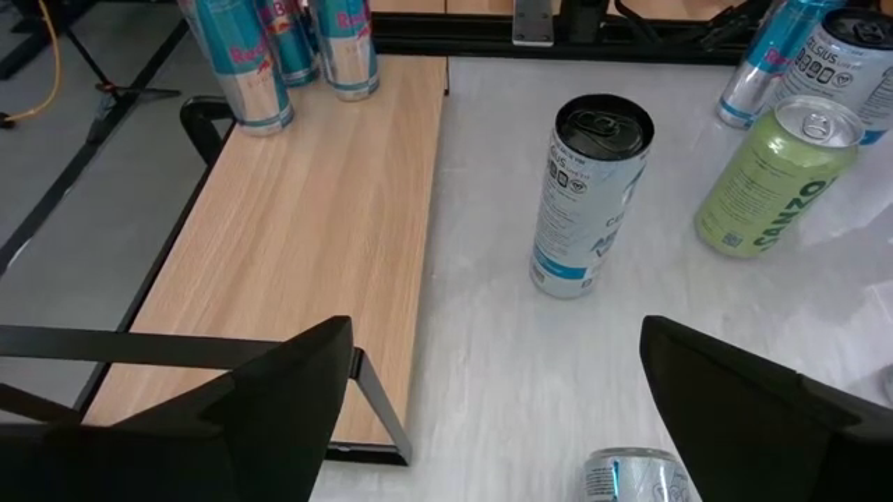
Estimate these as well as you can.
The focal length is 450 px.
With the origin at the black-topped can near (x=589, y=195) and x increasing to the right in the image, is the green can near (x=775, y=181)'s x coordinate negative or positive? positive
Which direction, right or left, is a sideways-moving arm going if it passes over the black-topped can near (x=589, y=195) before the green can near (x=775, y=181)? right
